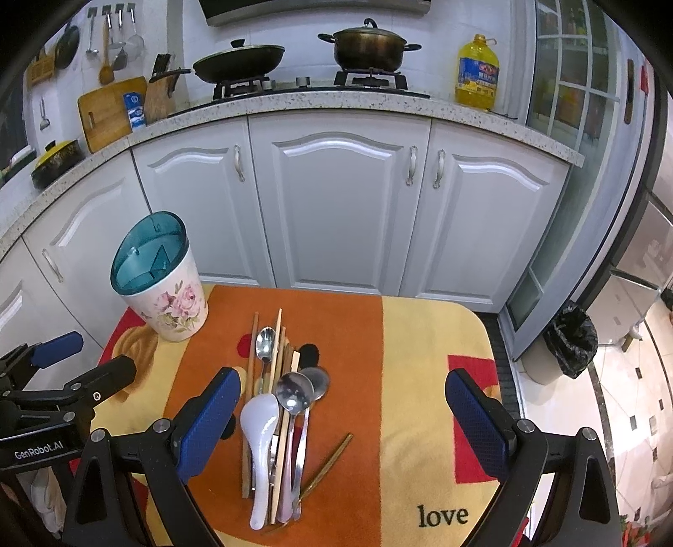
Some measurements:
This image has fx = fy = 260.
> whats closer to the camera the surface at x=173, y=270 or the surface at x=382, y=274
the surface at x=173, y=270
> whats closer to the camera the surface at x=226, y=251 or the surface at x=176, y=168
the surface at x=176, y=168
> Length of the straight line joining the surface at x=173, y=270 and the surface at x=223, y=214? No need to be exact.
560 mm
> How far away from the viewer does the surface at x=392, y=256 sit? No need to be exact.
786 mm
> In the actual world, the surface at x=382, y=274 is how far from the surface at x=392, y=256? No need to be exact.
84 mm
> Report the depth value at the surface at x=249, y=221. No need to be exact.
739 mm
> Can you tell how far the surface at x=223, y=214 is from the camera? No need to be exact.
726 mm
